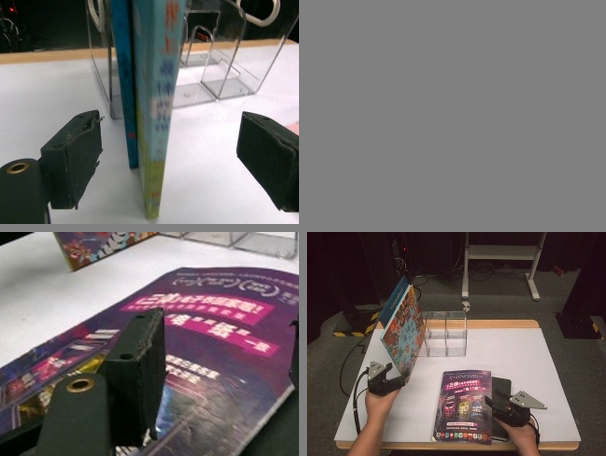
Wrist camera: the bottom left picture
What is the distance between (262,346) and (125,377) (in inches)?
4.14

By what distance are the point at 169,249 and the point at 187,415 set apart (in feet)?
0.939

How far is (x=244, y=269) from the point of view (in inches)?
9.10

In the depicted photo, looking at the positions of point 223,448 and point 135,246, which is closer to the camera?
point 223,448

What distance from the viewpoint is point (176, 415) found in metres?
0.141

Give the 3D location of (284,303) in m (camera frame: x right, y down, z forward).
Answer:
(0.084, -0.025, 0.181)

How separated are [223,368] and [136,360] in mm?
88

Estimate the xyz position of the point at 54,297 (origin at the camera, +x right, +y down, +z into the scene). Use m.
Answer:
(-0.099, -0.050, 0.350)

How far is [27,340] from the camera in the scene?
30.1 centimetres

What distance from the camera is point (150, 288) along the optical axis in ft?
0.915

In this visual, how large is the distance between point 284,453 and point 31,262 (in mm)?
415

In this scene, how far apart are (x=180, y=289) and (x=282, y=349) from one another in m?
0.114

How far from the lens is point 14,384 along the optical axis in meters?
0.216

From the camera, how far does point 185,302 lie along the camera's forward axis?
21.8 centimetres

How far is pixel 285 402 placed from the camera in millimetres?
138

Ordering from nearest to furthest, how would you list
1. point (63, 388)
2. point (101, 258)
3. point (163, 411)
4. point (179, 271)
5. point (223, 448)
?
point (63, 388), point (223, 448), point (163, 411), point (179, 271), point (101, 258)

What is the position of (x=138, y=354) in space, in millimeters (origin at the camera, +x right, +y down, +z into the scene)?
(-2, 3, 79)

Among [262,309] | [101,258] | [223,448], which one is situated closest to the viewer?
[223,448]

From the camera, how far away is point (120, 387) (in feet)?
0.257

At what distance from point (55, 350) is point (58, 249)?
0.266 metres

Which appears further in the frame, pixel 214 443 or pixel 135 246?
pixel 135 246

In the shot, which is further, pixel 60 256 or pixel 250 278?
pixel 60 256

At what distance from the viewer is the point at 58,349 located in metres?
0.240
